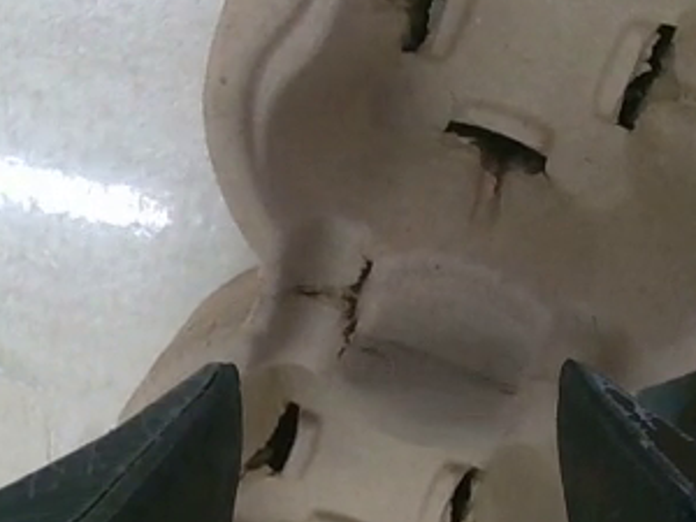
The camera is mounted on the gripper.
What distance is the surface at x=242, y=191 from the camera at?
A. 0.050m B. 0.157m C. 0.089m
B. 0.157m
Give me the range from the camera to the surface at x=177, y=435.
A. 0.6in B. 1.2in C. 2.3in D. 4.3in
D. 4.3in
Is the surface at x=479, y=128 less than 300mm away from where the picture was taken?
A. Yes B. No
A. Yes
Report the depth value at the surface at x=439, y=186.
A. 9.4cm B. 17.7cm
B. 17.7cm
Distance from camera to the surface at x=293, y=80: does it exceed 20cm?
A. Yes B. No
B. No
